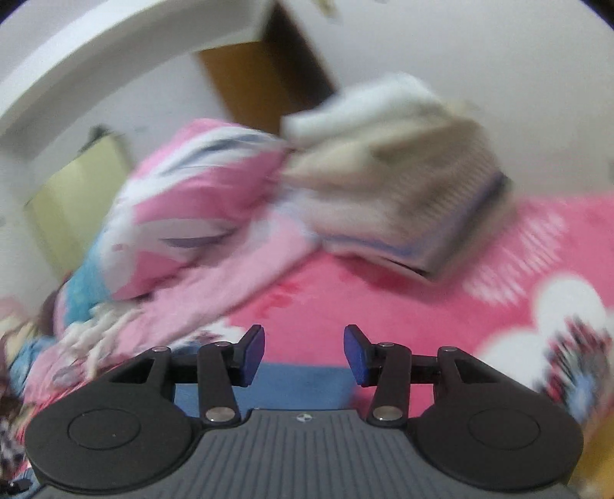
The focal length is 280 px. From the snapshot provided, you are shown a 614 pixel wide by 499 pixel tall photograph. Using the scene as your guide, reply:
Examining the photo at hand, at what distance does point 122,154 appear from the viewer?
1.866 meters

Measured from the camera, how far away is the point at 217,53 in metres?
1.935

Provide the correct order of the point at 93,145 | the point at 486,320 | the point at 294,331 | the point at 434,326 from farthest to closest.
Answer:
1. the point at 93,145
2. the point at 294,331
3. the point at 434,326
4. the point at 486,320

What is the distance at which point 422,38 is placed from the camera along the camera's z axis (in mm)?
909

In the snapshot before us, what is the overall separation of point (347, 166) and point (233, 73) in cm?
242.7

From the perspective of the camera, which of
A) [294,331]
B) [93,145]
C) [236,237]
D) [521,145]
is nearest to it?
[294,331]

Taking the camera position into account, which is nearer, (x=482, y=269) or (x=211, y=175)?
(x=482, y=269)

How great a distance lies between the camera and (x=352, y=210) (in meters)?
0.336

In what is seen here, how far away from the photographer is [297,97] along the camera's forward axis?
2.351 metres

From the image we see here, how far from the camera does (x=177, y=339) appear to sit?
0.587m

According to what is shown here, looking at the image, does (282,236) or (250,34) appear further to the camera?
(250,34)

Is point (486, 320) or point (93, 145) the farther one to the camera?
point (93, 145)

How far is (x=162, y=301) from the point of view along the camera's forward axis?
69.8cm

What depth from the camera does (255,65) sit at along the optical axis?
2.149m

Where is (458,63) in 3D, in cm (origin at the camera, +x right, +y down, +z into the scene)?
(64.5, -83.3, 85.5)

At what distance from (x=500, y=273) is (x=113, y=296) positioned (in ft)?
3.140

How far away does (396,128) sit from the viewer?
0.277 m

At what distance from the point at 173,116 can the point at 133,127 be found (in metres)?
0.405

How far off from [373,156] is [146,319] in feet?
2.224

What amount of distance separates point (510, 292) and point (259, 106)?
2463 millimetres

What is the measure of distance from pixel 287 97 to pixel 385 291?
8.156 feet

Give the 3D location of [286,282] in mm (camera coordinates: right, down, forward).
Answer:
(-37, 40, 590)

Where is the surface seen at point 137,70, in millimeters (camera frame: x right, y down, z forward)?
(-1604, -1839, 1947)
